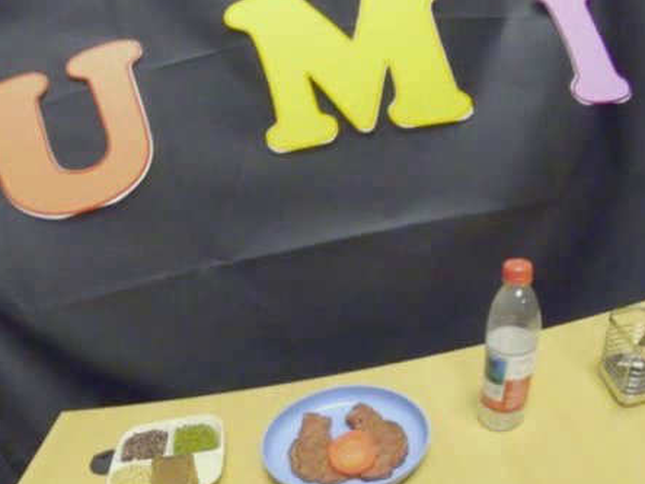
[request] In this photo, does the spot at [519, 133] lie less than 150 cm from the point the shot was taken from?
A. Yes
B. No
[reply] A.
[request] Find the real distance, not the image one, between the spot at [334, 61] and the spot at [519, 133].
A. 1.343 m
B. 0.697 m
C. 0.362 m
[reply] C.
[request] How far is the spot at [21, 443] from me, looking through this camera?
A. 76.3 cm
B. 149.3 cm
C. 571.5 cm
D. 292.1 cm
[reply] A.
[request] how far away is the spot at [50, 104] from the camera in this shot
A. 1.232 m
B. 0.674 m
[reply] B.
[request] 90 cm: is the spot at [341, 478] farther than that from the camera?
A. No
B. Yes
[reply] A.
